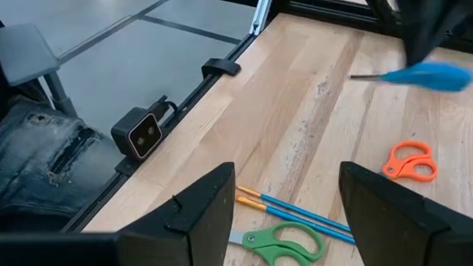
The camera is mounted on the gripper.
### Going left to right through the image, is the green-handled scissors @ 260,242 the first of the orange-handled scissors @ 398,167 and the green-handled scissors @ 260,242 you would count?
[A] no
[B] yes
[B]

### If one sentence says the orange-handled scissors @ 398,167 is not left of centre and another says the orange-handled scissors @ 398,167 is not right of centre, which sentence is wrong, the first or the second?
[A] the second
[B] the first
[A]

